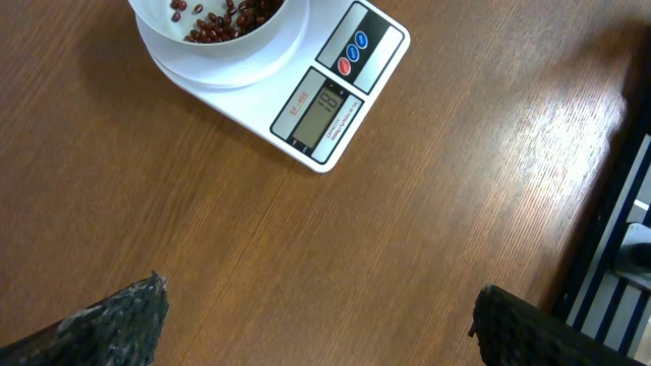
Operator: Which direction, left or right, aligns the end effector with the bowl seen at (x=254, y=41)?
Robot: Left.
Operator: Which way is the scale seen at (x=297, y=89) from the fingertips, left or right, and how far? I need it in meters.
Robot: 0.024 m to the left, approximately.
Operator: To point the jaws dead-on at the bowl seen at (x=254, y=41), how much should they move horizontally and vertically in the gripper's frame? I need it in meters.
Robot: Move the gripper 0.050 m to the left and 0.060 m up.
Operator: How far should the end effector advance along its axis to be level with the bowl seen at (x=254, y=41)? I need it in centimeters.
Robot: About 18.3 cm.
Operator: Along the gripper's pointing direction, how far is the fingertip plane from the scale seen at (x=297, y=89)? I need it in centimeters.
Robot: Looks like 21.5 cm.
